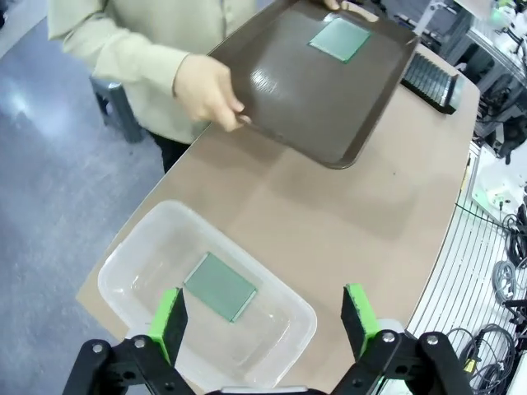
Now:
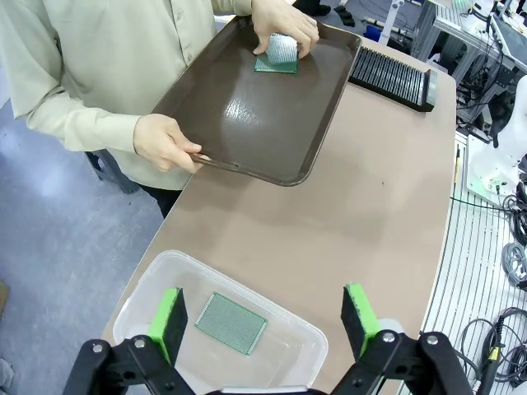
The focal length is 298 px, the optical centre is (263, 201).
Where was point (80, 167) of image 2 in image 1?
[86, 110]
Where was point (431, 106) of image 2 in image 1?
[453, 109]
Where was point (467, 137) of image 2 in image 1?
[480, 148]
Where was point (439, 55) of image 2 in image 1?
[465, 65]
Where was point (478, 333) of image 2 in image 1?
[458, 342]
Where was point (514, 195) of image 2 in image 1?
[515, 215]
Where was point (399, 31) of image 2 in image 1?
[430, 34]
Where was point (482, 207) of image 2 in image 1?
[483, 220]
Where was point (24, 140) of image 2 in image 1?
[34, 77]
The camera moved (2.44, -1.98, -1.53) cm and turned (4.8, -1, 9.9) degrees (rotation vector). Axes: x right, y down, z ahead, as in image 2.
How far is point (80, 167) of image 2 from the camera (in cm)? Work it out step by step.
Match in image 1: (86, 110)
Lens distortion: too large to triangulate
Depth by eye ≈ 166.2 cm
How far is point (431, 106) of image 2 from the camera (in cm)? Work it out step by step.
Match in image 1: (453, 109)
Lens distortion: too large to triangulate
Depth by eye ≈ 72.4 cm
